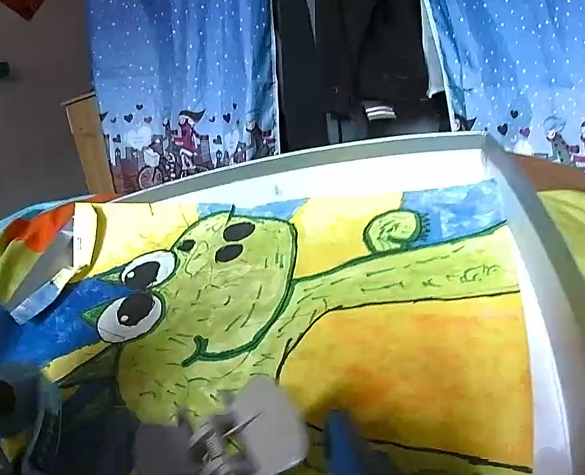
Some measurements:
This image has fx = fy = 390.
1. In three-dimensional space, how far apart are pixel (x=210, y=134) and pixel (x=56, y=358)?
0.903 m
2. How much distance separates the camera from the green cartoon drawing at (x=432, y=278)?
0.188 m
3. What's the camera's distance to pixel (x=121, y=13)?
0.974 m
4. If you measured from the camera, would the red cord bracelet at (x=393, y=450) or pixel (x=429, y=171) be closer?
I can't find the red cord bracelet in this picture.
